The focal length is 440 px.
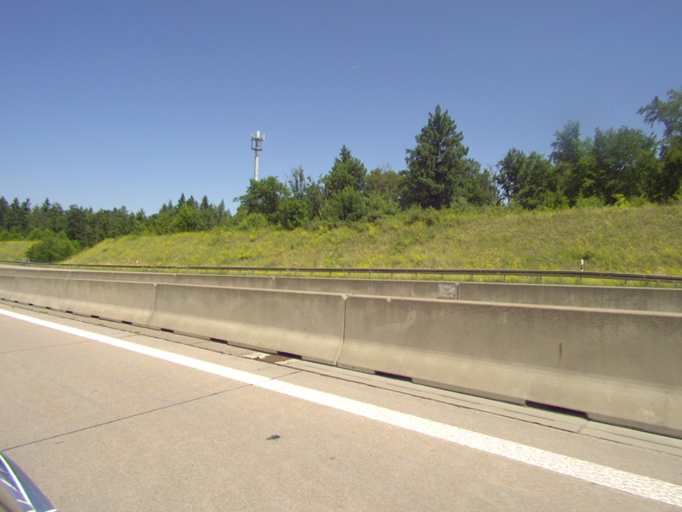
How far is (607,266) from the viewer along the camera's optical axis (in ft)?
81.5

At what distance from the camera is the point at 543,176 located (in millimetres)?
75089

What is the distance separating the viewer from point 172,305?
9744mm

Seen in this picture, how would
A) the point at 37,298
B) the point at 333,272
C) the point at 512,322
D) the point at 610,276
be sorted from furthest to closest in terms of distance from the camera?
1. the point at 333,272
2. the point at 610,276
3. the point at 37,298
4. the point at 512,322

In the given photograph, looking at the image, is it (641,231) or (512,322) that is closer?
(512,322)

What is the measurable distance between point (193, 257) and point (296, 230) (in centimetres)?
1474

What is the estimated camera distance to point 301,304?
6.96 m

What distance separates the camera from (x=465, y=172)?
7688cm

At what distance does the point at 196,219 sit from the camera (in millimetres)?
73441

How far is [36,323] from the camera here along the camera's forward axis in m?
11.5

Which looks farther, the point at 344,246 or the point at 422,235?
the point at 344,246

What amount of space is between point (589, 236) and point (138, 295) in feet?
91.8

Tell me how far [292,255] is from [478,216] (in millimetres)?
19390

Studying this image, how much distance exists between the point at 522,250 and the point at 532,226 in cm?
332

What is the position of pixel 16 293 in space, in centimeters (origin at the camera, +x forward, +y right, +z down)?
(1826, -1309, 146)

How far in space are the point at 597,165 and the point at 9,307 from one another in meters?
71.8

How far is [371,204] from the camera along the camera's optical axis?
1941 inches

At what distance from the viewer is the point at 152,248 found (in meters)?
71.3

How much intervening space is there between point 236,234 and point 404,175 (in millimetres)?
31095

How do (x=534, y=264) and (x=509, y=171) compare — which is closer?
(x=534, y=264)

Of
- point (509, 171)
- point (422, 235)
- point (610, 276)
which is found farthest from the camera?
point (509, 171)

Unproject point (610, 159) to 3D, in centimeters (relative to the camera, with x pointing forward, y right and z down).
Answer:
(6189, 3909, -1363)

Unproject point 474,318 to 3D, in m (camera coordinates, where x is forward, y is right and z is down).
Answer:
(5.02, 1.56, 0.71)
